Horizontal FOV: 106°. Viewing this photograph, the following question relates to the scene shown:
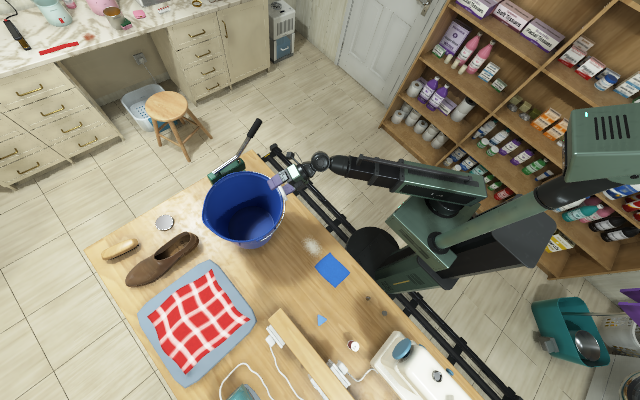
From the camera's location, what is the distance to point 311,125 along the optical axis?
2.542 metres

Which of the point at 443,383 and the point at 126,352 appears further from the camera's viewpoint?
the point at 126,352

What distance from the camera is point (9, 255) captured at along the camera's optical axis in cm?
166.5

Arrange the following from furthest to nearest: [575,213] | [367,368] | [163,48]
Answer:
[163,48] > [575,213] > [367,368]

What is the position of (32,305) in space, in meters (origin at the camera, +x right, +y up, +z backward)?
(-1.864, -0.684, -1.572)

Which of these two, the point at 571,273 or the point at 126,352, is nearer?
the point at 126,352

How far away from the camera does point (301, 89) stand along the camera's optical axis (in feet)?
8.965

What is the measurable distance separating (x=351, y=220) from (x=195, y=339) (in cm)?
150.8

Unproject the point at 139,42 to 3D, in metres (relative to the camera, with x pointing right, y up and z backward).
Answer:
(-1.555, 1.357, -2.090)

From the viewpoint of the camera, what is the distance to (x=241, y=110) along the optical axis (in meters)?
2.481

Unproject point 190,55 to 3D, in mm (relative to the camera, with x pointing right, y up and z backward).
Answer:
(-1062, 1185, -1989)

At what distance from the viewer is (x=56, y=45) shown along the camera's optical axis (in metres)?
1.467

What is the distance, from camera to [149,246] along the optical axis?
101.4cm

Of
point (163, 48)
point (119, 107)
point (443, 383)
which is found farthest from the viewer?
point (119, 107)

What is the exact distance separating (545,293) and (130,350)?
3.289 metres

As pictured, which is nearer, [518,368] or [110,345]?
[110,345]

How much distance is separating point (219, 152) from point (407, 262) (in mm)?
1856

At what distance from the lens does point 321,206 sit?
217.8 cm

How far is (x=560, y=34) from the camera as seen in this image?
149.2cm

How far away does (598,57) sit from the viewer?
145.1 cm

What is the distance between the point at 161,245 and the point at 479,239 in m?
1.246

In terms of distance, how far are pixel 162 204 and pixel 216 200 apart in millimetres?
347

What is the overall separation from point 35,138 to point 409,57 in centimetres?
300.6
